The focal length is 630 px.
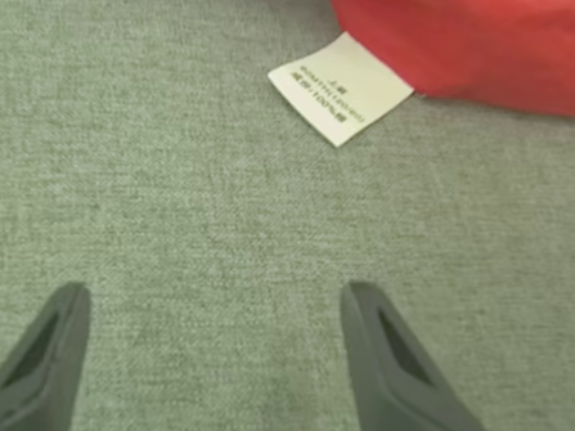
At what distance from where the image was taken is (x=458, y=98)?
0.18m

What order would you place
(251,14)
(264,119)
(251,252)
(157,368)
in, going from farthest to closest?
(251,14) > (264,119) > (251,252) > (157,368)

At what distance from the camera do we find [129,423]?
4.36 inches

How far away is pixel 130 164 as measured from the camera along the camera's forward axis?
14.2cm

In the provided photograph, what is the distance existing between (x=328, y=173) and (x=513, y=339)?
5.8 cm

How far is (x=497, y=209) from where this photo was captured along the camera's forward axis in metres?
0.17

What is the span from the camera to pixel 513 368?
0.14 m

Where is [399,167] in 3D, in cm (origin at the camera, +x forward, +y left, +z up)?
(16.4, -2.8, 1.2)

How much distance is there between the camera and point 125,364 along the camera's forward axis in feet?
0.38

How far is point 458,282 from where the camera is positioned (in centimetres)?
15.0

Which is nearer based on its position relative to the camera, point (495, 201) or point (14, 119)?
point (14, 119)

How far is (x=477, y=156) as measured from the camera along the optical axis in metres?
0.17

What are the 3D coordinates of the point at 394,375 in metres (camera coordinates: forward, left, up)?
(0.086, -0.015, -0.022)

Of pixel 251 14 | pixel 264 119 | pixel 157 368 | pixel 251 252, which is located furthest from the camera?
pixel 251 14

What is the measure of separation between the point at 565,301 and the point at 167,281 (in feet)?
0.32

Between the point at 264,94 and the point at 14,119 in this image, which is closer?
the point at 14,119

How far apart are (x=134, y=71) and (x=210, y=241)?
52 mm

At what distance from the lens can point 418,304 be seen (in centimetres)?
14.4

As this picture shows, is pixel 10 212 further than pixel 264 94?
No

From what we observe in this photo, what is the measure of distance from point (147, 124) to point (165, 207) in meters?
0.02

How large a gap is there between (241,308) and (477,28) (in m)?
0.10

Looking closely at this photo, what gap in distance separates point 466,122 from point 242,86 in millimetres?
63

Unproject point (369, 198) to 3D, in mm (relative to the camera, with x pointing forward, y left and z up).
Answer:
(156, -20, 4)
